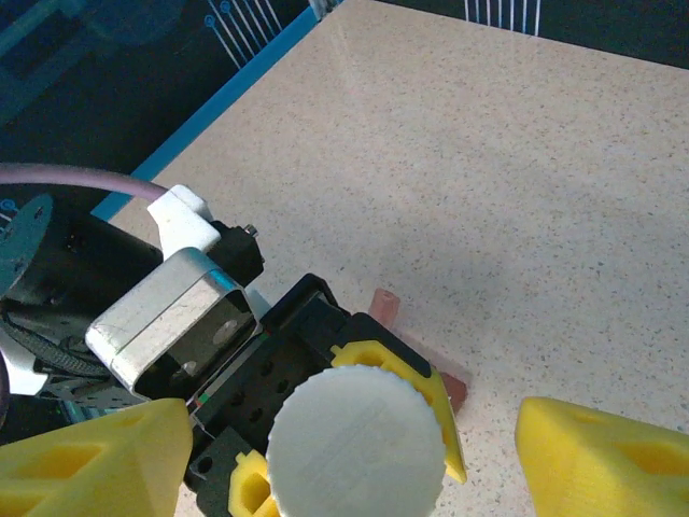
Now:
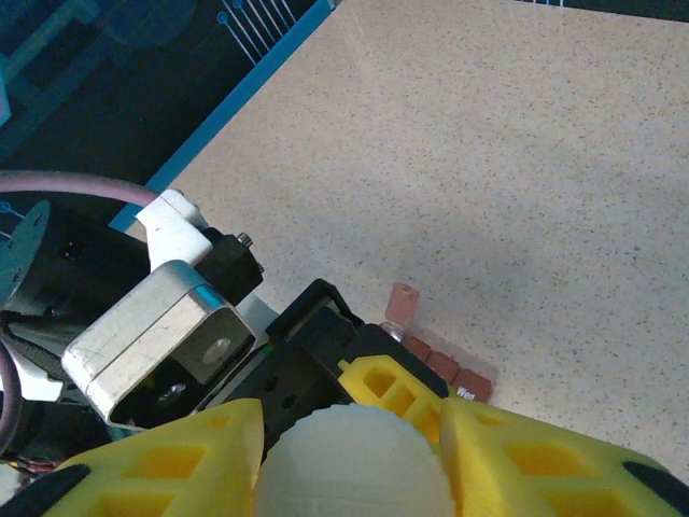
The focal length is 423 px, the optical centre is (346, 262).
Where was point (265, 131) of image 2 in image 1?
[249, 136]
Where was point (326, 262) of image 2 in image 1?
[308, 267]
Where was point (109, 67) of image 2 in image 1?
[91, 61]
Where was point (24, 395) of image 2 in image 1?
[10, 389]
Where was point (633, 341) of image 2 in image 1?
[596, 349]
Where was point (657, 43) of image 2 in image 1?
[620, 77]
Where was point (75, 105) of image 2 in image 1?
[54, 97]
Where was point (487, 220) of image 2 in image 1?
[464, 232]
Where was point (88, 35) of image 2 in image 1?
[72, 27]
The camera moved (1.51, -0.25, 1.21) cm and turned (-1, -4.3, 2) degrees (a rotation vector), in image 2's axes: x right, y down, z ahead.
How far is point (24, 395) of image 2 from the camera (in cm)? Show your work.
Same point in image 1: (10, 389)
Lens distortion: small
Corrected for the turn = (10, 389) rotated by (1, 4.3, -2) degrees = (65, 385)
Parallax in x = 65 - 24 = 41 px
Pixels from centre = 65 - 346 = -281 px
Depth = (focal length · move right - pixels from centre · move ahead) / parallax = (423 · 1.51 - (-281) · 1.21) / 41 = (638.73 - (-340.01)) / 41 = 978.74 / 41 = 23.9 cm
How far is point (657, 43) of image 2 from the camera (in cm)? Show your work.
Same point in image 1: (620, 77)
Lens distortion: small
Corrected for the turn = (620, 77) rotated by (1, 4.3, -2) degrees = (663, 47)
Parallax in x = 663 - 657 = 6 px, too small to triangulate
Depth ≈ 43.6 cm
